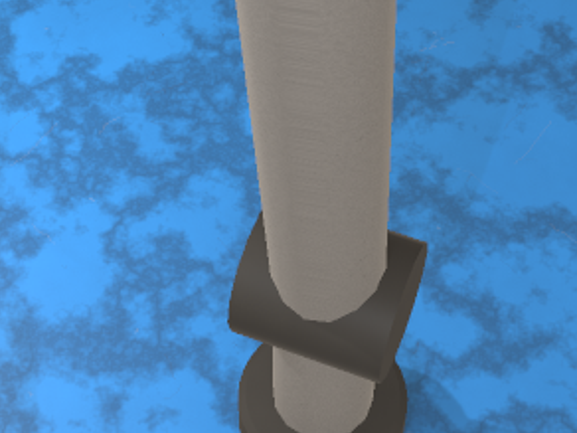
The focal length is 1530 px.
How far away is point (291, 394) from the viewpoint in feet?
2.40

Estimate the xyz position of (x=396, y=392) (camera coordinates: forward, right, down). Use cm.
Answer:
(77.4, 5.4, 8.8)

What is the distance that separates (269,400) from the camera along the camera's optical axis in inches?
30.34

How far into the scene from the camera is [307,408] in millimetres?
733

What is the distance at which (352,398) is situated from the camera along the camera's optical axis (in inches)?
28.67

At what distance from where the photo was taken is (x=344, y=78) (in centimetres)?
47.2

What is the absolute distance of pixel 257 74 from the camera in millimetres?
483

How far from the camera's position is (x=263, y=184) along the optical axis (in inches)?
22.30

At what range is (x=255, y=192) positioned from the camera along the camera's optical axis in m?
0.88

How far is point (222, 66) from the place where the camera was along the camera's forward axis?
3.039 feet
